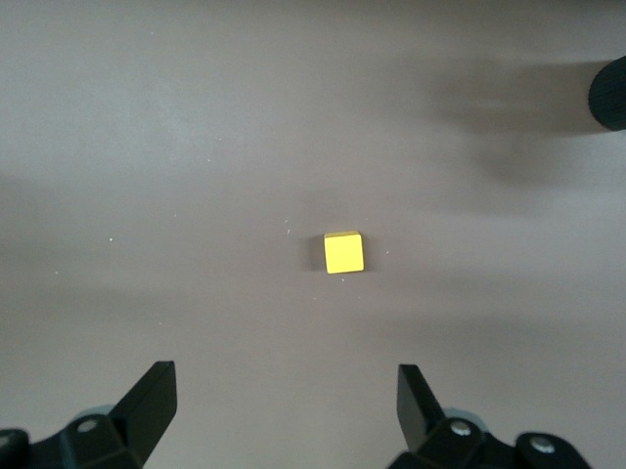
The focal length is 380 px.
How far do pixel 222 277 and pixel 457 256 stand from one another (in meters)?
0.351

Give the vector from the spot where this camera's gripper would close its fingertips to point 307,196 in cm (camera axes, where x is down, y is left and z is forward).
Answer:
(-11.7, 0.1, 38.6)

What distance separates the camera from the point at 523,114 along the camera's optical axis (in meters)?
0.526

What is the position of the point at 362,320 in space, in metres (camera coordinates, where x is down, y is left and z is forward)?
(0.129, -0.071, 0.575)

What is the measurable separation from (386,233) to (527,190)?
211 mm

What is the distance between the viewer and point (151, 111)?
1.764 feet

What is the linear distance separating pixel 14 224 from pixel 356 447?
24.98 inches

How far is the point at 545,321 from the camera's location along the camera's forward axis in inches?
22.37

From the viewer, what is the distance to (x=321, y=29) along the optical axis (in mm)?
516

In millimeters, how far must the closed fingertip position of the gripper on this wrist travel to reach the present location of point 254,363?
456

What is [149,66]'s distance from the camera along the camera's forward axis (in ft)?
1.735

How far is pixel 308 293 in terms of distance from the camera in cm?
57.1

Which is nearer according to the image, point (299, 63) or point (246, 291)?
point (299, 63)

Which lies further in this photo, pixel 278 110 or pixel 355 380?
pixel 355 380

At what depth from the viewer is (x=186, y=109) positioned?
1.759 ft

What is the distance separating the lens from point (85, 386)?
1.977 feet

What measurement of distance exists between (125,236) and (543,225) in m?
0.617

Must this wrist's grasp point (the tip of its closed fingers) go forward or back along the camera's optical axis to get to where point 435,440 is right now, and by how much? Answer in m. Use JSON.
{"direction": "back", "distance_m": 0.063}

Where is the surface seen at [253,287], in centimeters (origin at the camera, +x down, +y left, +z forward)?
(7.8, 9.3, 57.2)

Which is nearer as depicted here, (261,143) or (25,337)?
(261,143)

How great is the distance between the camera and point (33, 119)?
0.543 meters

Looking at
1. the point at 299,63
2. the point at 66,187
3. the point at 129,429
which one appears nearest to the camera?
the point at 129,429

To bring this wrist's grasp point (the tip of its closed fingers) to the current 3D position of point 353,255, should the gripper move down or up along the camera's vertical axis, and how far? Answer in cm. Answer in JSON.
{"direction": "up", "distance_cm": 3.4}

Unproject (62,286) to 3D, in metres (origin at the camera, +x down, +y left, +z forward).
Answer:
(0.078, 0.391, 0.579)

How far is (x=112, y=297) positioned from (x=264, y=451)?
0.346 m

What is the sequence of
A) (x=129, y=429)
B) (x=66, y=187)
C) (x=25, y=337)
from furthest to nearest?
1. (x=25, y=337)
2. (x=66, y=187)
3. (x=129, y=429)

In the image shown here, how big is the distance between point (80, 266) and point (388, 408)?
20.74 inches
